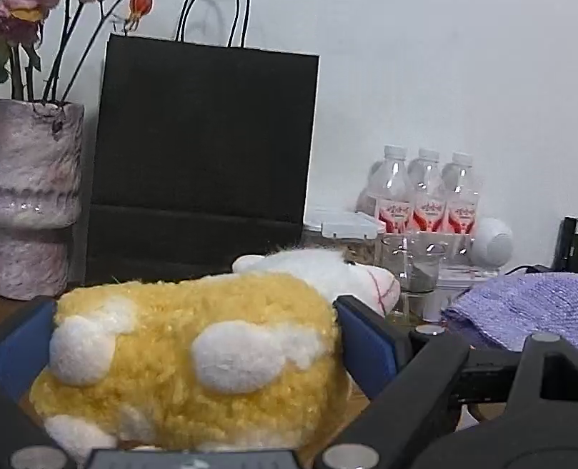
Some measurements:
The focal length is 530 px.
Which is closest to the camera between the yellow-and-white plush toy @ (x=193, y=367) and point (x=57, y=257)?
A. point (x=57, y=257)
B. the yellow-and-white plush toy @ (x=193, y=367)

B. the yellow-and-white plush toy @ (x=193, y=367)

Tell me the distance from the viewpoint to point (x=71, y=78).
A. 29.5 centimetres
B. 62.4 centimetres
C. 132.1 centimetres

B. 62.4 centimetres

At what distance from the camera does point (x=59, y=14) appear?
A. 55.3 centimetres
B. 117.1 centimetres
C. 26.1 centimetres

A. 55.3 centimetres

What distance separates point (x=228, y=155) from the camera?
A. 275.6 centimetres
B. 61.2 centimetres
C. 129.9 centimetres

B. 61.2 centimetres

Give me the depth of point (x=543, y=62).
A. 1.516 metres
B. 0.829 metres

B. 0.829 metres

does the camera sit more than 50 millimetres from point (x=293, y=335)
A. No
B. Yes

B. Yes

